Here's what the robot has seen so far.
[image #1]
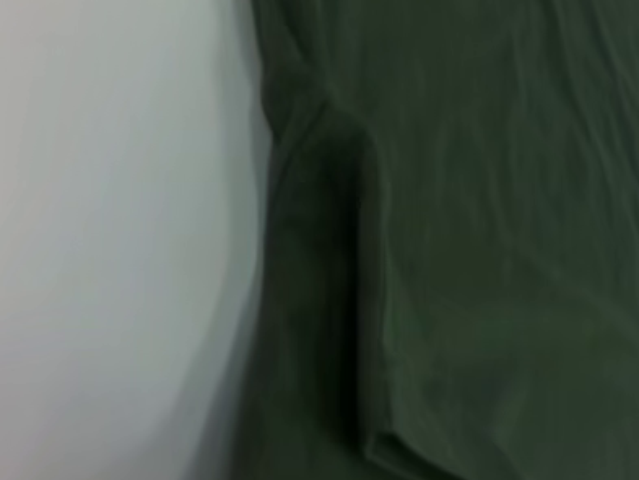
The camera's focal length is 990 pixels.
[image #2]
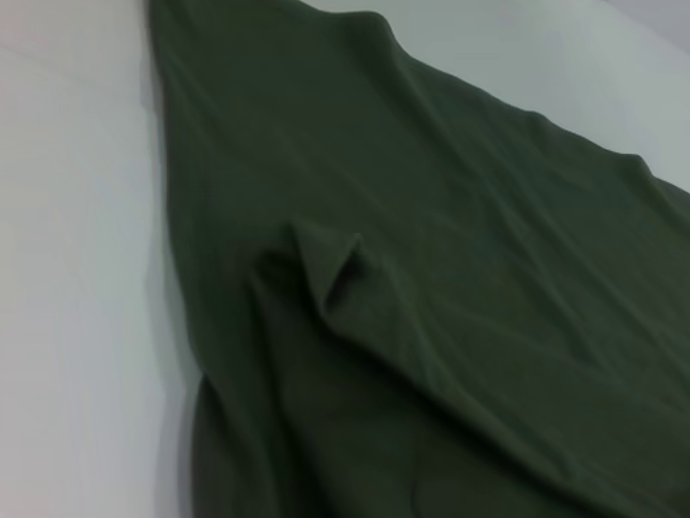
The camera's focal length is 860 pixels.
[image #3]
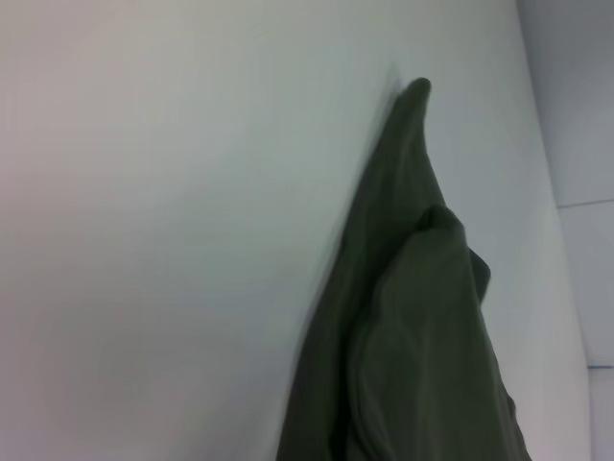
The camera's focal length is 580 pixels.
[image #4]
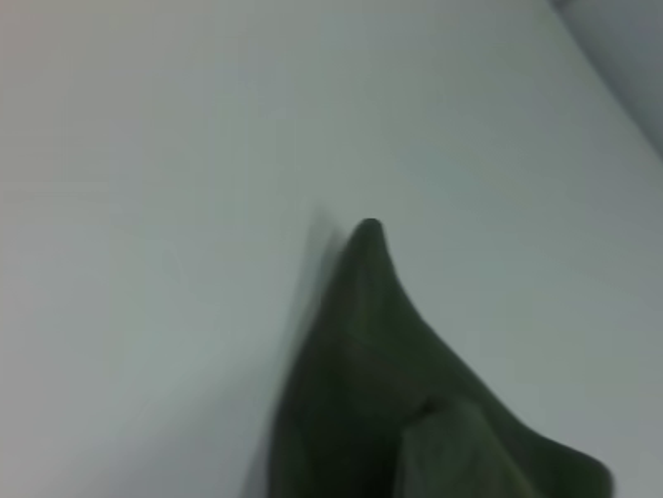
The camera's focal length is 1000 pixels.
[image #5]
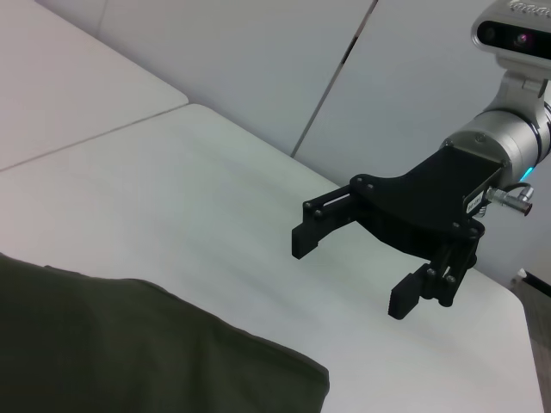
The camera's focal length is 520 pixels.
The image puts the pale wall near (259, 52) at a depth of 0.789 m.
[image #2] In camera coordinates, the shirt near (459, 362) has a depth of 0.315 m.
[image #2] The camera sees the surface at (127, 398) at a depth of 0.220 m.
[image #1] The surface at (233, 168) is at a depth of 0.262 m.
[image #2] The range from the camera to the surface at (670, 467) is 0.345 m.
